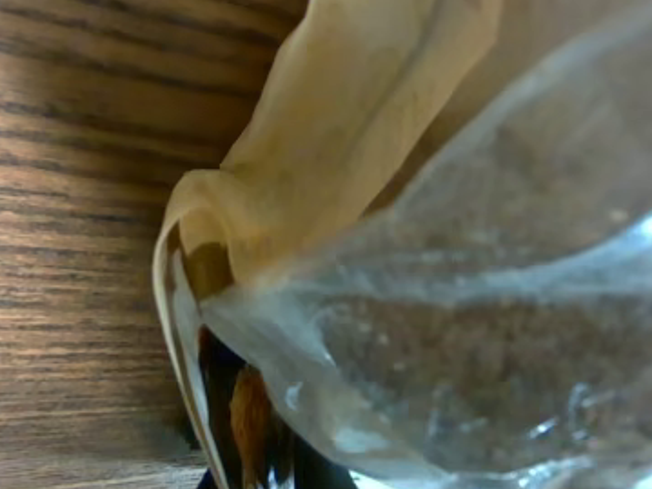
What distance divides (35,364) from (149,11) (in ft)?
0.15

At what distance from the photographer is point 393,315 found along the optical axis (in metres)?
0.08

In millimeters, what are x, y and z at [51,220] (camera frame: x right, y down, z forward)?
(-31, -3, 65)

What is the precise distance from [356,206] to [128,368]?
3.8 cm

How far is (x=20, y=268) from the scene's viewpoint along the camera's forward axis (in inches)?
2.58

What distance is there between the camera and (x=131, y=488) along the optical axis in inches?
3.61

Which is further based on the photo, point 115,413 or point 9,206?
point 115,413

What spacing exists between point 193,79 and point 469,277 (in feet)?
0.14

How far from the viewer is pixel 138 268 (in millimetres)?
73

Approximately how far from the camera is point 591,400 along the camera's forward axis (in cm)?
8.5

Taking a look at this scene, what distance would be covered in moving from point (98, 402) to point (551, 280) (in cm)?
6.4

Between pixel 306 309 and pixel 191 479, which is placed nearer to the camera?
pixel 306 309

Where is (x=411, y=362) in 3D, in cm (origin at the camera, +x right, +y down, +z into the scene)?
(1.1, 1.6, 8.1)

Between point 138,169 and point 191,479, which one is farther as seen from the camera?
point 191,479

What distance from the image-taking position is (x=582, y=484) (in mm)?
88

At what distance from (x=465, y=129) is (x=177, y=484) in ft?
0.24

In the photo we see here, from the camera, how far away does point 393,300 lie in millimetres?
78

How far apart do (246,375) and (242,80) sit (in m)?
0.04

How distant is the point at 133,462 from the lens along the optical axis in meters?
0.09

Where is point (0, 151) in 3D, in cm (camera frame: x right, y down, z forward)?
(-3.4, -1.0, 5.8)

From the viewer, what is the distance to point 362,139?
7.6 cm
